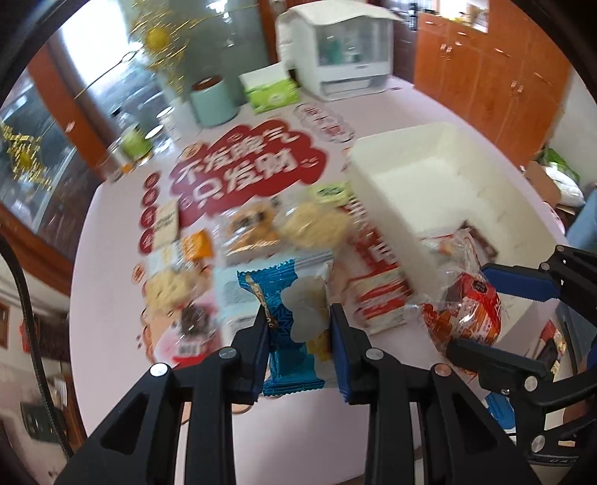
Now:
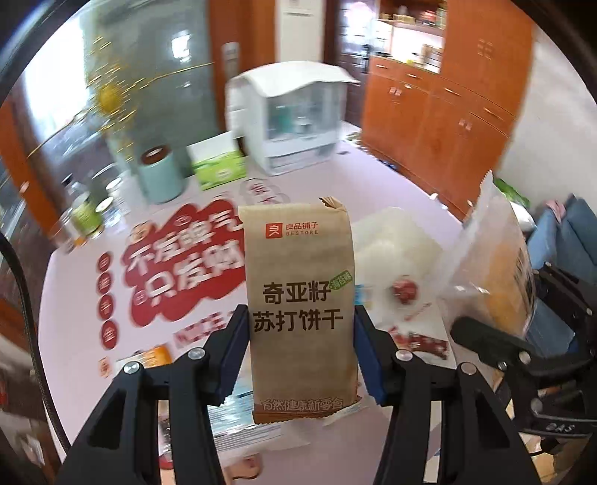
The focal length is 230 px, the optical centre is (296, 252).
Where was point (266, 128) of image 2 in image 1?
[318, 56]
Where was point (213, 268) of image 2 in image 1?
[265, 171]
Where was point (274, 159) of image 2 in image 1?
[327, 84]
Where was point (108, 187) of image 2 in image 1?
[159, 116]
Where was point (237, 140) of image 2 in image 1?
[289, 71]
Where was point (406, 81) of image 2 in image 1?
[456, 39]
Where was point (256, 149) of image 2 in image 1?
[308, 77]
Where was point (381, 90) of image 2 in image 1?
[432, 46]
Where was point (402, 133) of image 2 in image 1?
[455, 89]
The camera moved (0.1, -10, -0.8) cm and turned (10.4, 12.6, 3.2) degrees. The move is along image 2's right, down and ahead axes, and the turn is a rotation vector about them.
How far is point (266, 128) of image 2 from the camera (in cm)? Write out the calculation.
In image 1: (318, 56)
Lens distortion: too large to triangulate
Depth ≈ 47.3 cm
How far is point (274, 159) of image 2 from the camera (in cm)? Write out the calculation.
In image 1: (327, 84)
Lens distortion: too large to triangulate
Depth ≈ 55.1 cm
